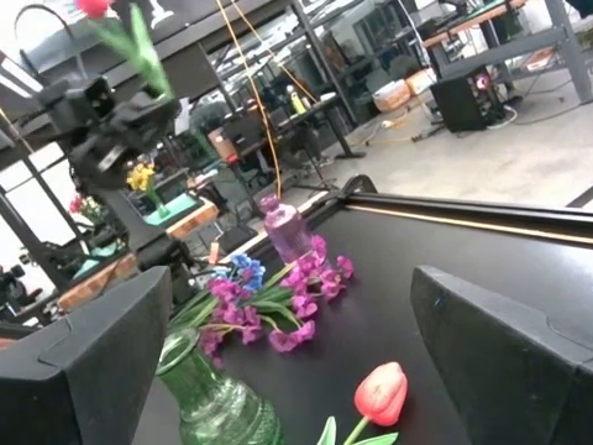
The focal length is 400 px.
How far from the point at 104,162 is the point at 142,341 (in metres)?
0.469

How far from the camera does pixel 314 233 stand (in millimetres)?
804

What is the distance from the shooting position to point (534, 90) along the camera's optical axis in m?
3.591

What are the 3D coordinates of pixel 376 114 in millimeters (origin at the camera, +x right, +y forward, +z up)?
(1037, 5397, 1427)

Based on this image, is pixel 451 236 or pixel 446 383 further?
pixel 451 236

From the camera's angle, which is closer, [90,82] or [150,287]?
[150,287]

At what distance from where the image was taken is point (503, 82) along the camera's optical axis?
3.445 metres

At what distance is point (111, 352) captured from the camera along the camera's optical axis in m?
0.070

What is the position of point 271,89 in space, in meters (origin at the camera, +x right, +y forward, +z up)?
(-0.311, 4.785, 1.587)

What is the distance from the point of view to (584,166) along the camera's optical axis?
2.168 m

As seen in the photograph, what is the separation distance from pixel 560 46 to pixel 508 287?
10.401ft

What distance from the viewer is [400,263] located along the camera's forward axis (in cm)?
52.4

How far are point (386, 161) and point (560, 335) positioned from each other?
13.684ft

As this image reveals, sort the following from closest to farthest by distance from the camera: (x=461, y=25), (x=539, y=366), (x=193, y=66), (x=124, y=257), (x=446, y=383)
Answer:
(x=539, y=366), (x=446, y=383), (x=124, y=257), (x=461, y=25), (x=193, y=66)

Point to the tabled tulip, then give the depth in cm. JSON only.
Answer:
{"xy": [379, 393], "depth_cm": 30.7}

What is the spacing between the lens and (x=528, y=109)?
11.020ft

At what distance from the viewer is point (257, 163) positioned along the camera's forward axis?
4613 millimetres

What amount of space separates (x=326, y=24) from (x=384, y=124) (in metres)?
1.426
